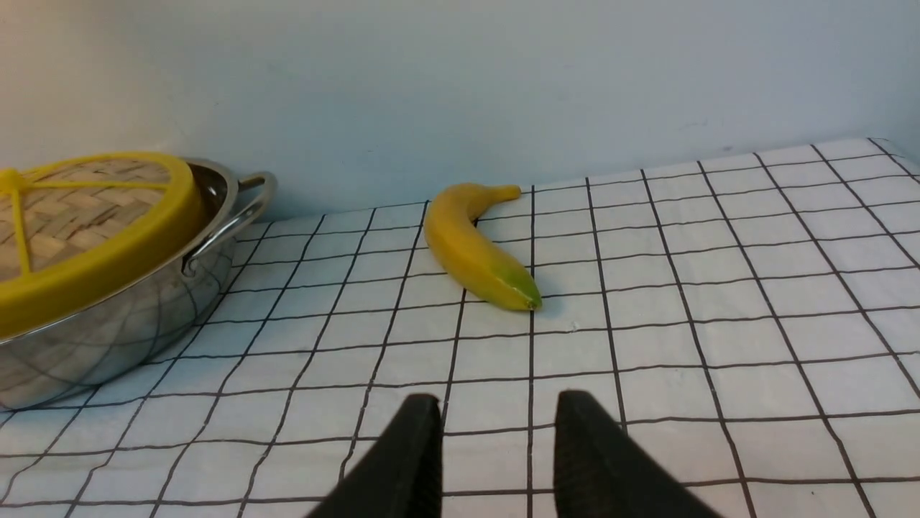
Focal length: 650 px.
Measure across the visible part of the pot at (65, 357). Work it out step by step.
Physical span ≈ 22.1 cm
Edges: (22, 408), (263, 173)
Span in pixels = sqrt((263 - 22)^2 + (408 - 173)^2) = 337 px
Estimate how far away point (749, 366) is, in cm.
34.4
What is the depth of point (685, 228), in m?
0.469
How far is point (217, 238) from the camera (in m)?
0.416
